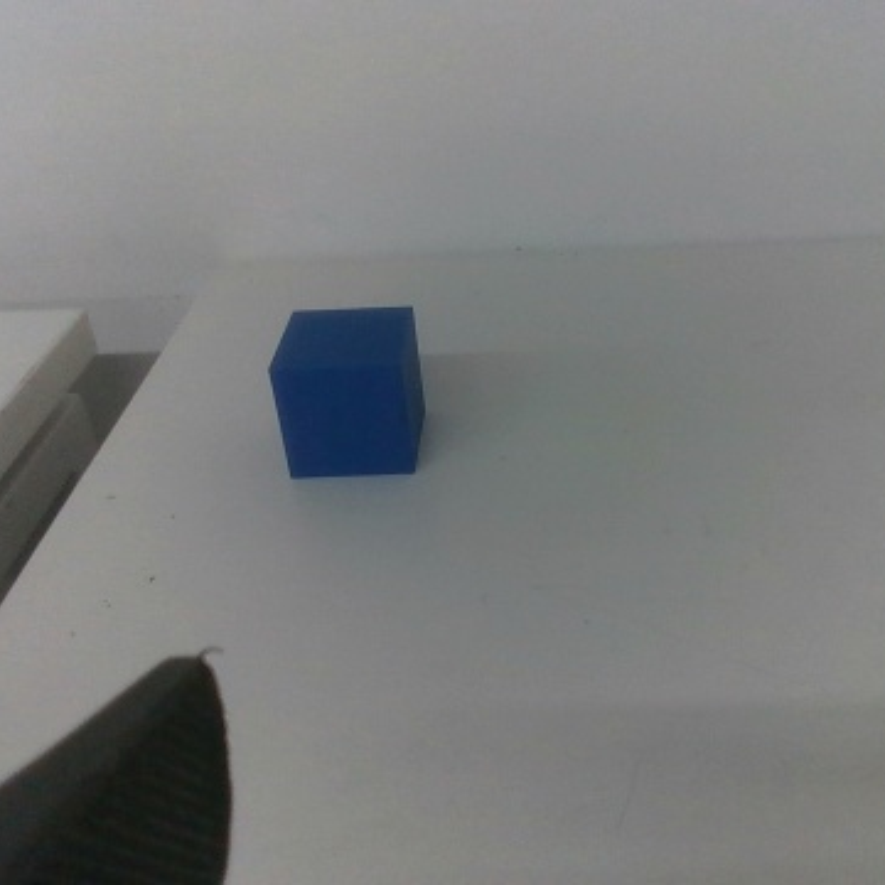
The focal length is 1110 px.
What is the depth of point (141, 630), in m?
0.368
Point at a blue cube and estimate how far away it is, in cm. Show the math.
Position in the image: (347, 392)
Opposite edges: (343, 311), (350, 476)
Apparent size = √((350 − 343)² + (476 − 311)²) = 165 px
Actual size ≈ 6.6 cm
Distance = focal length × actual size / apparent size = 1110 × 6.6 / 165 = 44.4 cm
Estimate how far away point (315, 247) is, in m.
0.620
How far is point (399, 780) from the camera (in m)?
0.309
